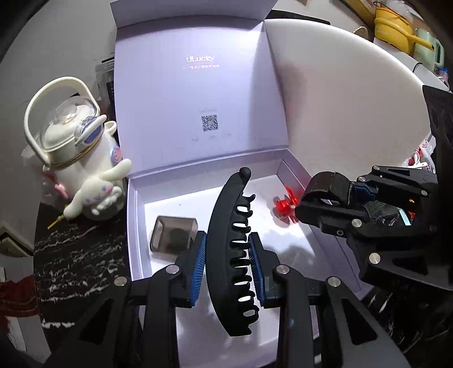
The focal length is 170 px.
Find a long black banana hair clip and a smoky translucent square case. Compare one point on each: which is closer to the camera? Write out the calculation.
Long black banana hair clip: pixel (230, 252), depth ≈ 10.7 cm
Smoky translucent square case: pixel (174, 236), depth ≈ 16.9 cm
Comparison: 10.7 < 16.9
Closer: long black banana hair clip
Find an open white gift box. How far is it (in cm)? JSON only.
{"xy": [133, 226], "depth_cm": 15.9}
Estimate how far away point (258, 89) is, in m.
0.202
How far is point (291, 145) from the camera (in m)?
0.238
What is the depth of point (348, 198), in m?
0.103
